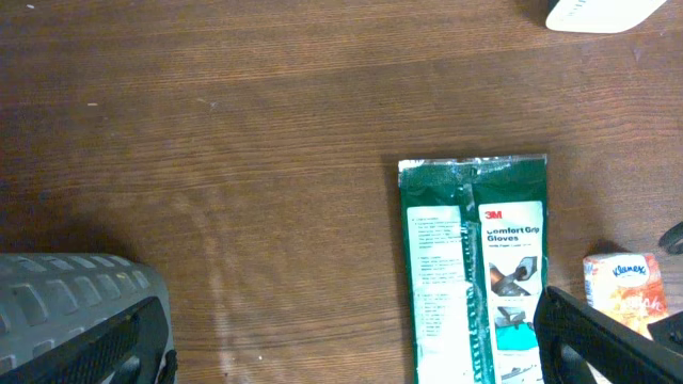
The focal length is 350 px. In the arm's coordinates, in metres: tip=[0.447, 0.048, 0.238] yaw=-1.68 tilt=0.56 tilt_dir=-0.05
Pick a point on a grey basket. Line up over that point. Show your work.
Grey basket: pixel (65, 289)
Going straight down, the gripper lands at: (350, 254)
Error right in the image ≈ -0.183 m
Error up in the image ≈ -0.017 m
Image right, in the arm's axes = (cos(yaw), sin(yaw)) = (cos(-1.68), sin(-1.68)) = (-0.109, -0.994)
Image up, in the arm's axes = (-sin(yaw), cos(yaw)) = (0.994, -0.109)
Move = error right × image right + error up × image up = -0.183 × (-0.109, -0.994) + (-0.017) × (0.994, -0.109) = (0.003, 0.184) m
New position = tip + move = (0.447, 0.048) + (0.003, 0.184) = (0.450, 0.232) m
Distance to move = √(0.003² + 0.184²) = 0.184 m
Lined up already (within 0.02 m)? 0.184 ≥ 0.02, so no
